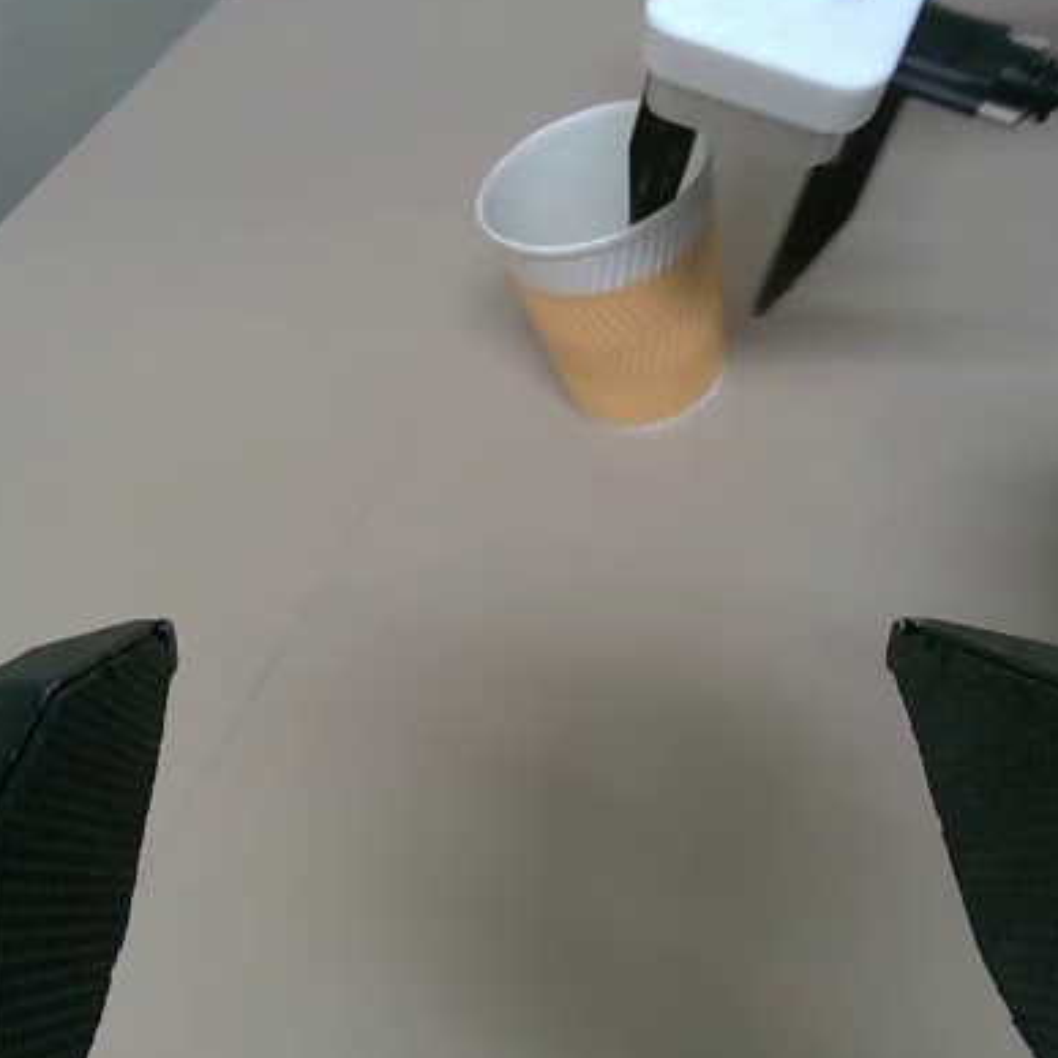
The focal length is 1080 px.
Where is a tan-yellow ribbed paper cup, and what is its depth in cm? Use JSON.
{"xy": [620, 295], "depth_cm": 32.6}
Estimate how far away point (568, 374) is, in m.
0.364
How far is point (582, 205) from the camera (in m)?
0.362
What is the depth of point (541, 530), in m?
0.362
